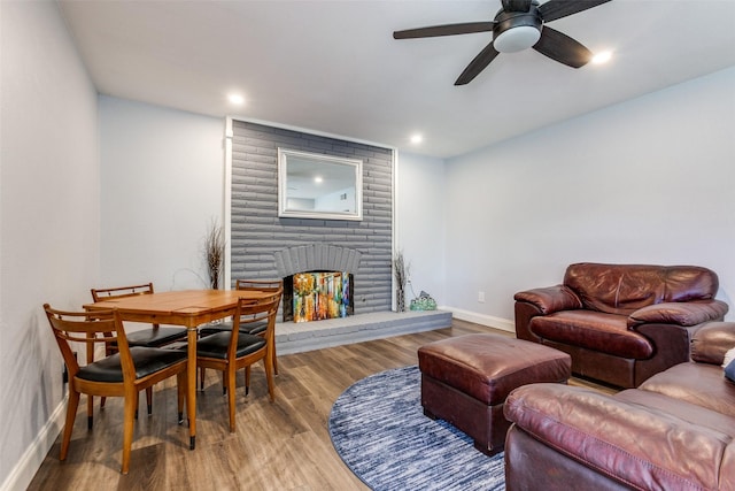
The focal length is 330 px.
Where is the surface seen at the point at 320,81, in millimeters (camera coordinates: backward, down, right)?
(-2807, -1387, -393)

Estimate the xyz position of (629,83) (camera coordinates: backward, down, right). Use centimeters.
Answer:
(-283, -138, 224)

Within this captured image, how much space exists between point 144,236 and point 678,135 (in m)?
4.96

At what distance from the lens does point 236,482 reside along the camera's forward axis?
1.53m

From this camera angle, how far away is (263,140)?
12.4 ft

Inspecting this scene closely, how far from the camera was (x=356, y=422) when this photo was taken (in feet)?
6.68

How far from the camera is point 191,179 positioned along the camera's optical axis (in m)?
3.48

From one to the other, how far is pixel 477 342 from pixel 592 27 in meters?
2.12

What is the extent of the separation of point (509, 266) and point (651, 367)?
6.76 feet

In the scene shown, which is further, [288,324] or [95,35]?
[288,324]

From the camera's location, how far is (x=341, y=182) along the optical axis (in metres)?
4.28

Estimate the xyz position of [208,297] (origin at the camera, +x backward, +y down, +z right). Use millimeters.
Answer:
(-2377, 370, -1137)

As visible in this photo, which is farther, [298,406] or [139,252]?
[139,252]

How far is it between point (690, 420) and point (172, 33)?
3303mm

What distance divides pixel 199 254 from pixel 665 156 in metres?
4.53

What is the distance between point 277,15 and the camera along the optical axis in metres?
2.02

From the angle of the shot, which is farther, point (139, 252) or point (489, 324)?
point (489, 324)

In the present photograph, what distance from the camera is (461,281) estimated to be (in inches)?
194

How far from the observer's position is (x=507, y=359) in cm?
182

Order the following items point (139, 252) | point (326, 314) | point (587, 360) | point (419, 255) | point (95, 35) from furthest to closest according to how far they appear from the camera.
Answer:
point (419, 255) → point (326, 314) → point (139, 252) → point (587, 360) → point (95, 35)

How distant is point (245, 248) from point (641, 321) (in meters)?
3.57

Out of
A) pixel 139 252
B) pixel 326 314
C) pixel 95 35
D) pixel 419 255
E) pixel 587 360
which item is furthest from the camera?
pixel 419 255

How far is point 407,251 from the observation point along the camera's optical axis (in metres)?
4.85
